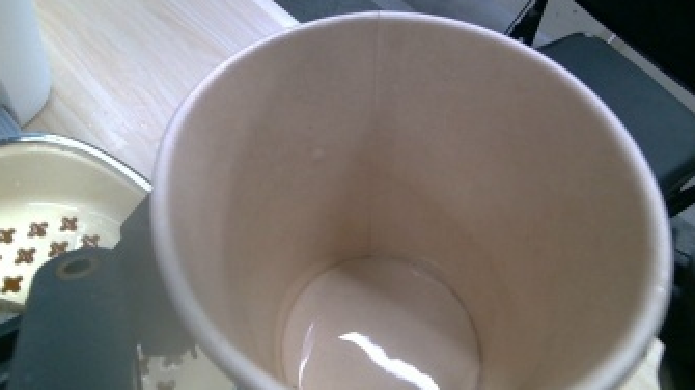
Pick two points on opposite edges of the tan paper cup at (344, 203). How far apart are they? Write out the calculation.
Physical span ≈ 7.7 cm
Edge pixels: (152, 203), (660, 203)
Span in the image = 660 − 152 = 508 px
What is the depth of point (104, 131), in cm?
33.5
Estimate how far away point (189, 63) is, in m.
0.40
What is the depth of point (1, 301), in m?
0.16
